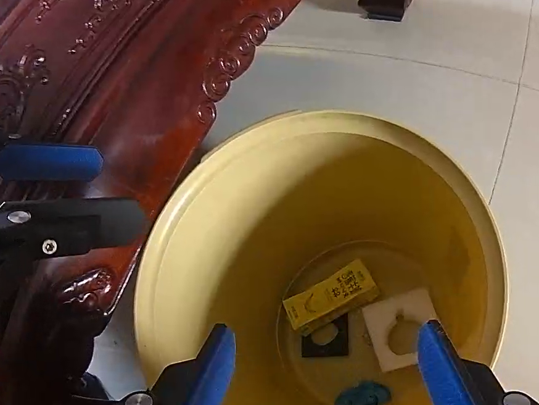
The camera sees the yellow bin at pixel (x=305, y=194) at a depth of 40cm.
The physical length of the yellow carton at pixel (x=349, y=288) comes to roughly 12cm.
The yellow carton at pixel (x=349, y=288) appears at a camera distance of 47cm.
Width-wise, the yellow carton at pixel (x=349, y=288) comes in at 5cm.
